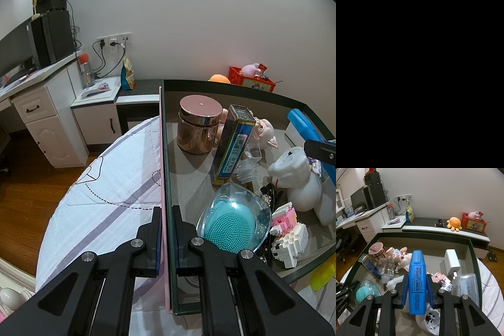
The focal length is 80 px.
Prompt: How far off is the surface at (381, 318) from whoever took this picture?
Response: Roughly 0.037 m

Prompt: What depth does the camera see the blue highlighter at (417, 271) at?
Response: Roughly 0.104 m

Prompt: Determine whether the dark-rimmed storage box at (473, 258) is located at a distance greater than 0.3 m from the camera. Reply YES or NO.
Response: NO

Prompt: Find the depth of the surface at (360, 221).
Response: Roughly 0.752 m

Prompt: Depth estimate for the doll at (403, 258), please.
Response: Roughly 0.175 m

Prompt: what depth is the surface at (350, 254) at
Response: Roughly 1.314 m

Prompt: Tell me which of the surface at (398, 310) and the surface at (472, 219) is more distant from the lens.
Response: The surface at (472, 219)

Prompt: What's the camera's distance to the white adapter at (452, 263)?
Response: Roughly 0.151 m

